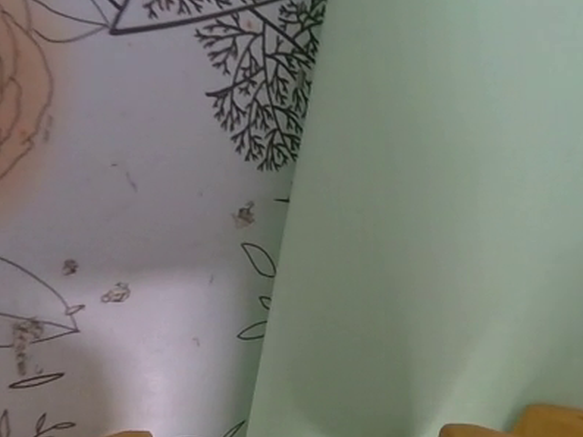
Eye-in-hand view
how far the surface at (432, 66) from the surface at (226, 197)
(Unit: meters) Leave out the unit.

0.041

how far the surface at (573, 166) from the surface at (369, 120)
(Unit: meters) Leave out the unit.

0.044

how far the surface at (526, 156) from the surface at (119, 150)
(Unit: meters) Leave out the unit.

0.073

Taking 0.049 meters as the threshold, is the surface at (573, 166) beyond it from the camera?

yes

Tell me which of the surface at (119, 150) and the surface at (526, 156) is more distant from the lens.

surface at (526, 156)

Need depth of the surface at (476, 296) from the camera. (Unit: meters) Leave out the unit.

0.110

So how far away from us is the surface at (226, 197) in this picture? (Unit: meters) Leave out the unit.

0.101

